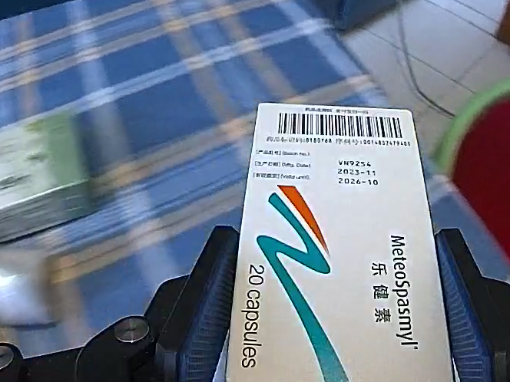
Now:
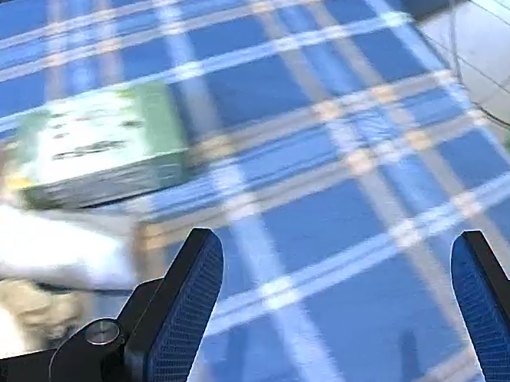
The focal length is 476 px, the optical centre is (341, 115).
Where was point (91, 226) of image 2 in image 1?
[2, 262]
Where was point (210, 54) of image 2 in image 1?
[122, 78]
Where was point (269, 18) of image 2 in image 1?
[183, 36]
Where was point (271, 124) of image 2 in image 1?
[179, 147]
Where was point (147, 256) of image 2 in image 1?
[57, 289]
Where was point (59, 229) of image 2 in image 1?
out of view
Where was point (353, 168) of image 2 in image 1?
hidden
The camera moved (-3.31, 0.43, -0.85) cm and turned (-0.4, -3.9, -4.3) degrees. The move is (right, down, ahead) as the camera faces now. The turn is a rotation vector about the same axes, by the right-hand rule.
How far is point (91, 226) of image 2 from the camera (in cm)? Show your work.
Same point in image 1: (2, 262)
Lens distortion: too large to triangulate
Estimated depth ≈ 17.3 cm
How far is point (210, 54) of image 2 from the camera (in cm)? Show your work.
Same point in image 1: (122, 78)
Lens distortion: too large to triangulate
Estimated depth ≈ 29.7 cm
